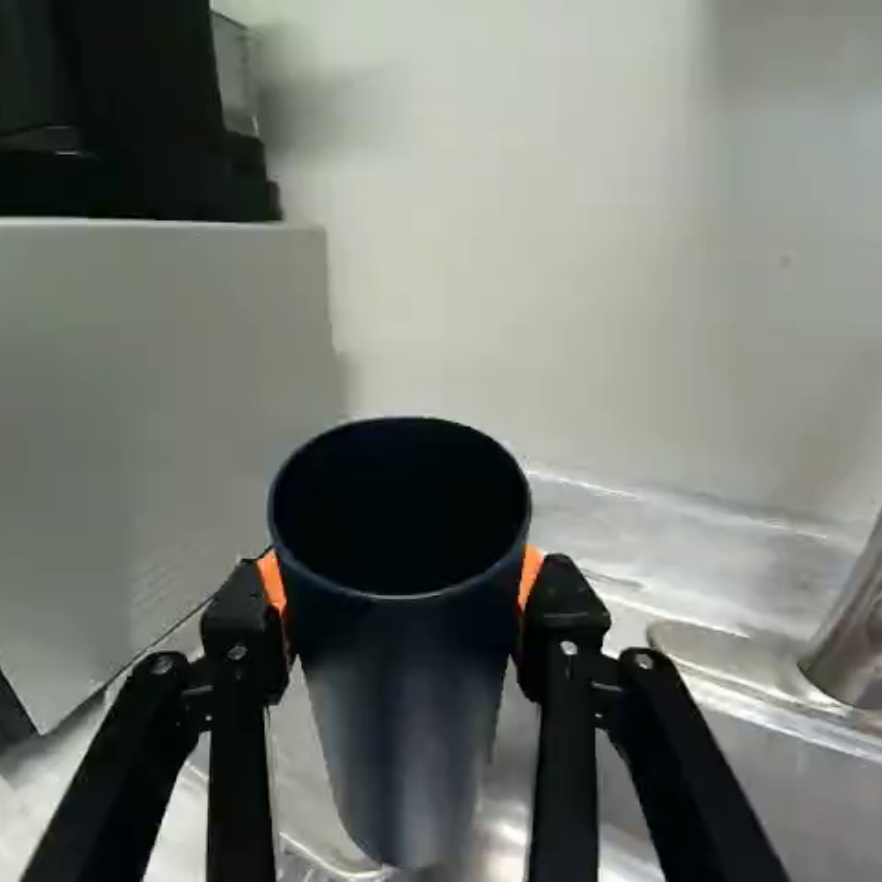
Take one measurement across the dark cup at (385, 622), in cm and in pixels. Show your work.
True size ≈ 16.4 cm
Opposite edges: (359, 845), (410, 418)
Size in the image = sqrt((410 - 359)^2 + (845 - 418)^2) = 430 px
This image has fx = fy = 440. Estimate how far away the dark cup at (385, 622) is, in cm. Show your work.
Distance = focal length * true size / size in the image = 440 * 16.4 / 430 = 16.8 cm
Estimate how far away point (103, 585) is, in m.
0.293
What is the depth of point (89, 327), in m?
0.251
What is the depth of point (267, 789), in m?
0.091
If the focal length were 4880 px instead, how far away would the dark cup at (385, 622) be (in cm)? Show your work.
Distance = focal length * true size / size in the image = 4880 * 16.4 / 430 = 186.1 cm
